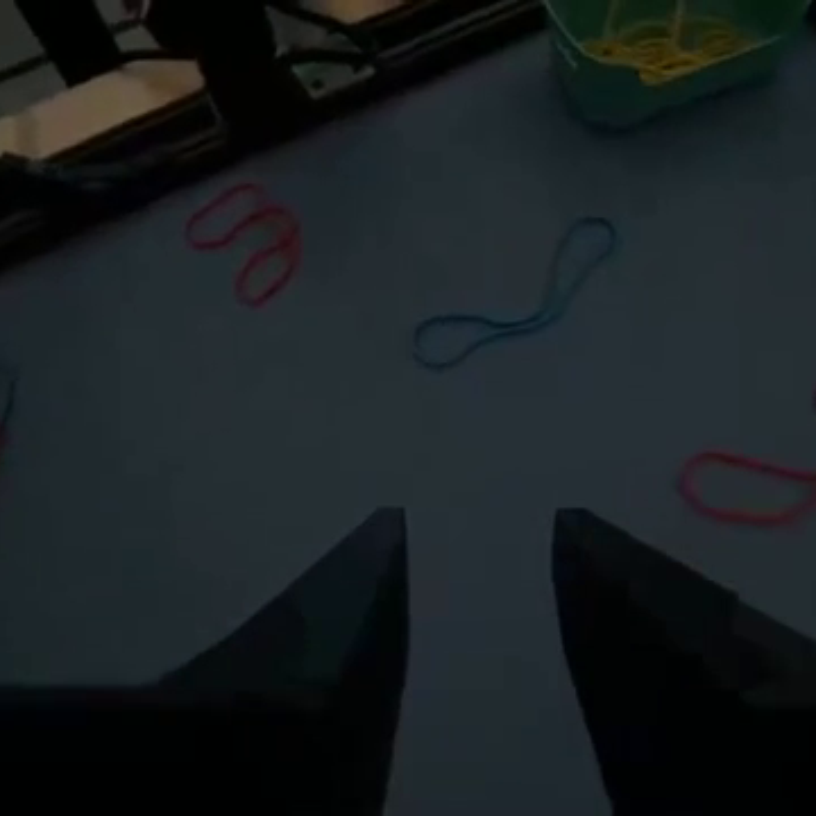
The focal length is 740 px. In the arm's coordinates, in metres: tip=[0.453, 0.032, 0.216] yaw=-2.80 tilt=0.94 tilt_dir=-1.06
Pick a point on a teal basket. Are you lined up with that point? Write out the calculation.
Teal basket: at (617, 91)
Spot straight below the gripper: (565, 748)
Gap right in the image ≈ 0.069 m
Gap up in the image ≈ 0.362 m
Image right, in the arm's axes = (cos(yaw), sin(yaw)) = (cos(-2.80), sin(-2.80)) = (-0.942, -0.335)
Image up, in the arm's axes = (-sin(yaw), cos(yaw)) = (0.335, -0.942)
Move = gap right × image right + gap up × image up = 0.069 × (-0.942, -0.335) + 0.362 × (0.335, -0.942) = (0.056, -0.364) m
New position = tip + move = (0.453, 0.032) + (0.056, -0.364) = (0.509, -0.332) m
Distance to move = √(0.056² + (-0.364)²) = 0.368 m
Lined up (within 0.02 m)? 0.368 ≥ 0.02, so no
